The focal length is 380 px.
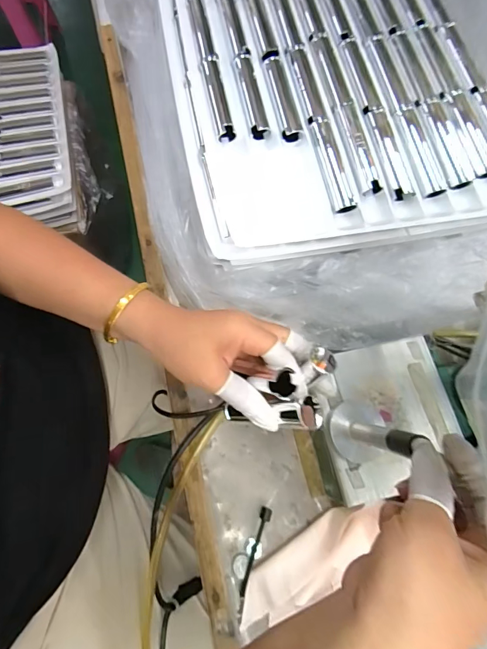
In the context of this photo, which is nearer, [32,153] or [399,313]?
[399,313]

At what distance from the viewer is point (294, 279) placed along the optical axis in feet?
1.248

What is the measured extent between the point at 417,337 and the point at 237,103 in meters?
0.290

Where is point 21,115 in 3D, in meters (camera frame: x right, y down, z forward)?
(-0.372, -0.350, 0.523)

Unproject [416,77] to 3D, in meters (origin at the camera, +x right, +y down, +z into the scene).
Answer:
(0.195, -0.286, 0.409)

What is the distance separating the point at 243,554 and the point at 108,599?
159 millimetres

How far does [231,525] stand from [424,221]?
1.090ft

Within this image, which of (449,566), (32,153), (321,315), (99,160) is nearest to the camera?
(449,566)

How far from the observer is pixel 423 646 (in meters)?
0.219

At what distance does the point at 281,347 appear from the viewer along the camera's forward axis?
11.51 inches

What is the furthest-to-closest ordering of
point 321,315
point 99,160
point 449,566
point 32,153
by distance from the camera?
point 99,160 → point 32,153 → point 321,315 → point 449,566

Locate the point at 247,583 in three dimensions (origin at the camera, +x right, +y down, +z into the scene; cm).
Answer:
(-0.4, 21.5, 39.3)

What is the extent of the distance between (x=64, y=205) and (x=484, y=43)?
57.7 cm

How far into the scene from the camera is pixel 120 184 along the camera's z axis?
755mm

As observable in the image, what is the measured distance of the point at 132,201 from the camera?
1.323 feet

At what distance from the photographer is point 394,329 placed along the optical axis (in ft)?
1.313

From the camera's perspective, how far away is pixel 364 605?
0.234 m

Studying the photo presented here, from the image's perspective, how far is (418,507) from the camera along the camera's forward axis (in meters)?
0.242

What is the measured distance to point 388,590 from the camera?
9.02 inches

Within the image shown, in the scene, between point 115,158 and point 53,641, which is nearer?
point 53,641

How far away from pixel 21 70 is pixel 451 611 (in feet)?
2.652

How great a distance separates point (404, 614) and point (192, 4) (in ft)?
1.690
